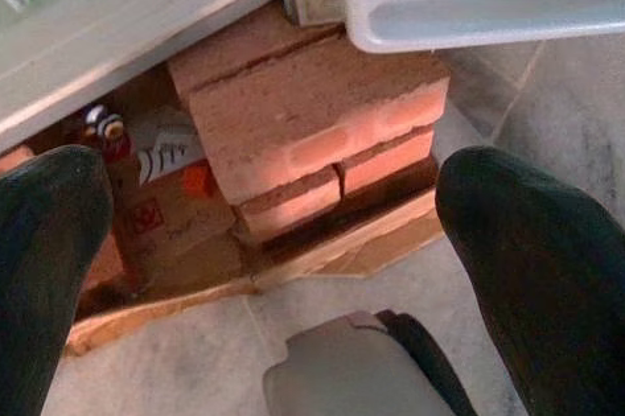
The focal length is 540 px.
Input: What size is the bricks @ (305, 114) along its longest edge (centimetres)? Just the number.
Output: 19.0
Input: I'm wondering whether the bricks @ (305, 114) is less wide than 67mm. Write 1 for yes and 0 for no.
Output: 0
